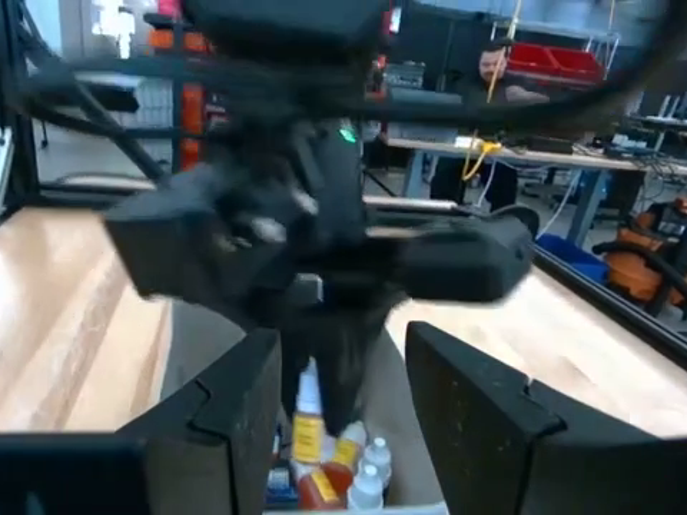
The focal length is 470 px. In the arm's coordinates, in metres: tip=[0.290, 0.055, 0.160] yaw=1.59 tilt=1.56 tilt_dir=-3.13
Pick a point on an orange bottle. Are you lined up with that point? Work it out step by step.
Orange bottle: at (341, 465)
Going straight down, the gripper lands: below the picture
Offset right in the picture ≈ 0.023 m
Offset up in the picture ≈ 0.110 m
Picture right, in the arm's axes = (cos(yaw), sin(yaw)) = (cos(1.59), sin(1.59)) = (-0.019, 1.000)
Picture up, in the arm's axes = (-sin(yaw), cos(yaw)) = (-1.000, -0.019)
Move = offset right · picture right + offset up · picture up = 0.023 · (-0.019, 1.000) + 0.110 · (-1.000, -0.019) = (-0.110, 0.021) m
Target = tip + move = (0.290, 0.055) + (-0.110, 0.021) = (0.180, 0.076) m
Length of the move = √((-0.110)² + 0.021²) = 0.112 m
Lined up (within 0.02 m)? 0.112 ≥ 0.02, so no
